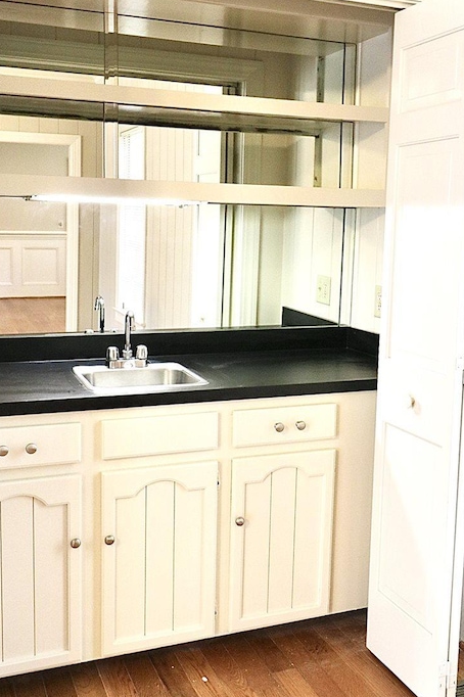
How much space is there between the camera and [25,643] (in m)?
2.31

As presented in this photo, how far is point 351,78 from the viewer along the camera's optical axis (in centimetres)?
298

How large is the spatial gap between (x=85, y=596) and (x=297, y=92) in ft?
6.37

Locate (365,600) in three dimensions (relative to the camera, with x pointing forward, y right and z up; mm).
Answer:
(2777, 463, -874)

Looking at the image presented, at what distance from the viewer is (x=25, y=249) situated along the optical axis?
2715 mm

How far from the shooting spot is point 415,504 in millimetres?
2349

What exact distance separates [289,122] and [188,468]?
138cm

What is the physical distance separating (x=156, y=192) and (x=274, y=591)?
1.36 metres

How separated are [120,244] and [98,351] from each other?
1.28ft

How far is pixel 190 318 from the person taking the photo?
302 cm

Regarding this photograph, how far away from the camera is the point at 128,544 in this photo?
239cm

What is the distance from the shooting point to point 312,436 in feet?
8.49

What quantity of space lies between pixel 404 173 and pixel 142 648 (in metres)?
1.65

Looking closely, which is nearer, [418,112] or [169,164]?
[418,112]

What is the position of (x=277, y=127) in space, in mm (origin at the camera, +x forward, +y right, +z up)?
(2958, 172, 836)

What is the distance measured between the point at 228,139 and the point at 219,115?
0.32 ft

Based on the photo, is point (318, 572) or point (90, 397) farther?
point (318, 572)

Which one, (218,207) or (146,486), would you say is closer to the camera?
(146,486)

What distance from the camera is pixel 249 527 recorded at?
8.39 ft

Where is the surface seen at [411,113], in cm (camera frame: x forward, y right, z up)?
(231, 53, 69)

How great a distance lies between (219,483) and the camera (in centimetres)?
249
